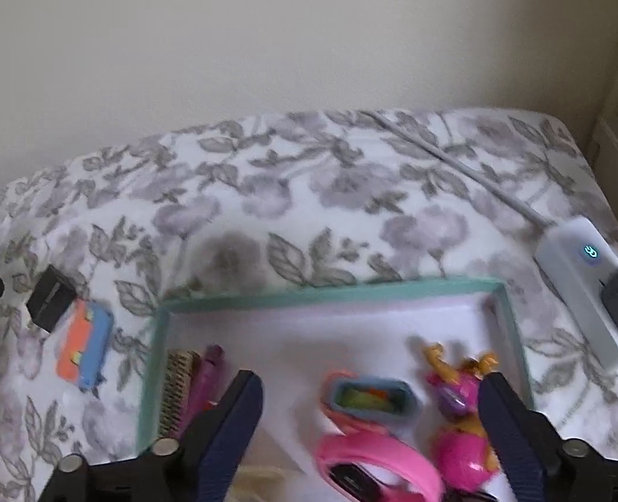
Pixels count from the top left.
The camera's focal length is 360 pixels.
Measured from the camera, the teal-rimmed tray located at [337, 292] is 217 mm away.
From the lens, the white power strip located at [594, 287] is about 183 mm away.
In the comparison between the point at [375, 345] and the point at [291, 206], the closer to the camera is the point at [375, 345].
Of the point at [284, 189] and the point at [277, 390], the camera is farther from the point at [284, 189].
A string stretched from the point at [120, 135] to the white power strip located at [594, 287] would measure 569 mm.
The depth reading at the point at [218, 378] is 223 mm.
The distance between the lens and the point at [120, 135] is 449 mm.
